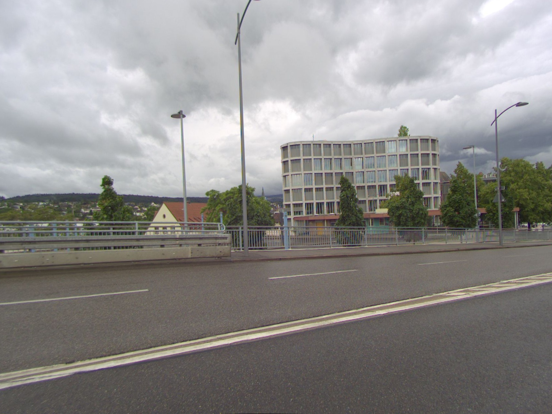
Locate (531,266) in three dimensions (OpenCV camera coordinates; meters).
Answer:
(7.75, 1.73, 10.63)

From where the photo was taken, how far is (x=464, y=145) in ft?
92.5

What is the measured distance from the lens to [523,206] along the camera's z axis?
167 ft

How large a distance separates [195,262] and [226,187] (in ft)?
163

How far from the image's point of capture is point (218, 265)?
1103cm

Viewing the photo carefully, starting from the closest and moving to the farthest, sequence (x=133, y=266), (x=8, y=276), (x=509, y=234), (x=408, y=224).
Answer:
(x=8, y=276), (x=133, y=266), (x=408, y=224), (x=509, y=234)

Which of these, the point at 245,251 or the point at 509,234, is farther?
the point at 509,234

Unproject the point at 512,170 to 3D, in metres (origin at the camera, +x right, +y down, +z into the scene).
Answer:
(36.73, -5.42, 54.41)

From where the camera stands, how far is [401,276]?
334 inches

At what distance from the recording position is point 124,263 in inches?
376

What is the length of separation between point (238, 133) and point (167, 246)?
15.4ft

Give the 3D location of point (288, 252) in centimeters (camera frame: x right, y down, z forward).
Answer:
(49, 169, 1312)

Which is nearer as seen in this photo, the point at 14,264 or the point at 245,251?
the point at 14,264

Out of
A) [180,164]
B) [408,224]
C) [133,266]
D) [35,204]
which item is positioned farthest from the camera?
[35,204]

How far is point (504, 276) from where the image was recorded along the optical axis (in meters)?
8.50

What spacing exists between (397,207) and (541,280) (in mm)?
14620

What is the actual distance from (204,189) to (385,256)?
5015cm

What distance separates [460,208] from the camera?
24596 mm

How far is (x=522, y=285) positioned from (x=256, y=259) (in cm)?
734

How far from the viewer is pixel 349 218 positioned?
734 inches

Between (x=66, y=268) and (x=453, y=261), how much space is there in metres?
11.8

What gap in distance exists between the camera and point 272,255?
12.4m

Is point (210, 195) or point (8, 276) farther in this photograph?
point (210, 195)
